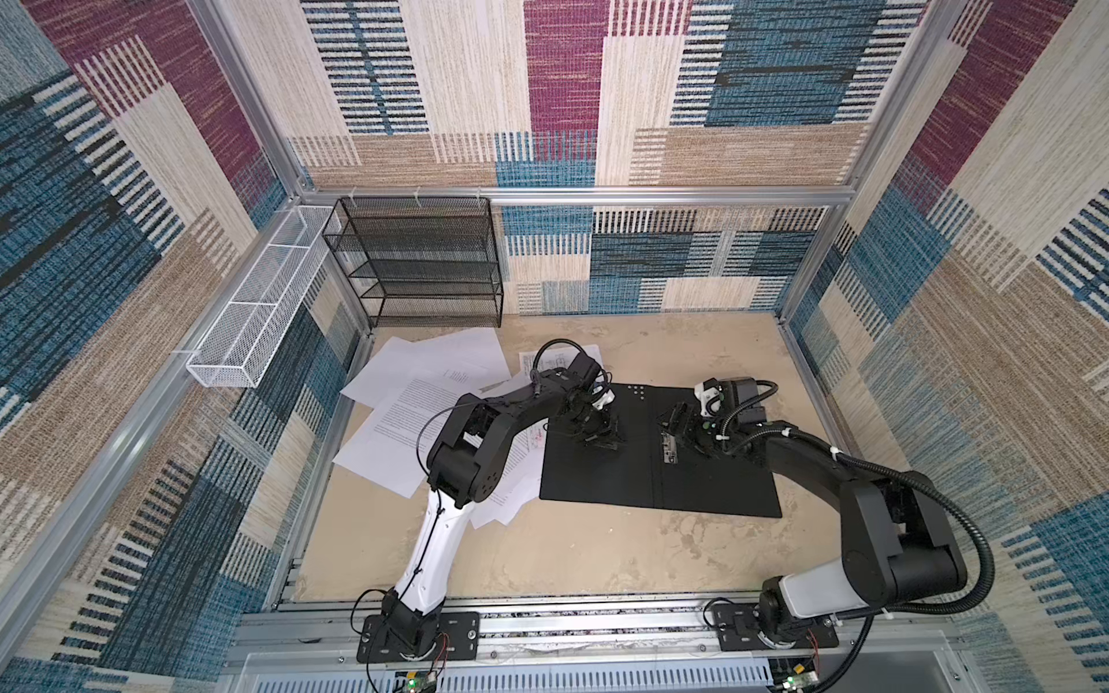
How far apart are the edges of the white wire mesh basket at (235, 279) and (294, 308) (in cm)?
12.0
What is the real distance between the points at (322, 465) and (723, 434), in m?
0.88
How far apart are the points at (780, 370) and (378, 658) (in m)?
1.06
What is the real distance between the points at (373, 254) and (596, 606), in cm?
95.0
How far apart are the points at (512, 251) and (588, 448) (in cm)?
52.9
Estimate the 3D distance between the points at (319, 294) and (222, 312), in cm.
35.8
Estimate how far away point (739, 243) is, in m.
1.11
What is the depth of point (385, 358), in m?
1.16
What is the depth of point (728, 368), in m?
1.13
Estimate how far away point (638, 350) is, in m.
1.17
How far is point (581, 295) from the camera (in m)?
1.22
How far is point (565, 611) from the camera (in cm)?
78.7
